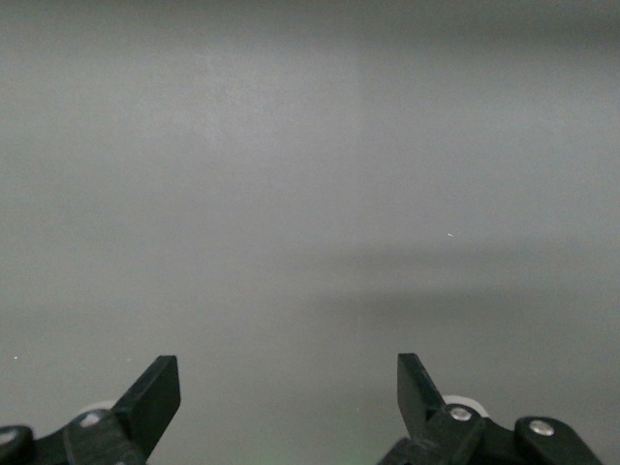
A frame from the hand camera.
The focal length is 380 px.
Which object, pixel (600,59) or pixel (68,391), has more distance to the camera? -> Probably pixel (68,391).
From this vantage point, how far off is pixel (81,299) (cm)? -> About 58.4 centimetres from the camera.
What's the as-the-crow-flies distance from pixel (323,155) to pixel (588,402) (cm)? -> The distance is about 59.1 centimetres.
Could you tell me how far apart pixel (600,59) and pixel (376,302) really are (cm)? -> About 45.9 centimetres apart.
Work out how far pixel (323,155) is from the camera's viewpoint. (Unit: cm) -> The camera is 53.8 centimetres from pixel (323,155).
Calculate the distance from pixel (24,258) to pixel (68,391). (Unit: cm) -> Around 23.2 centimetres, point to point.
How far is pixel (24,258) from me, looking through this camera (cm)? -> I'd estimate 57.1 centimetres.
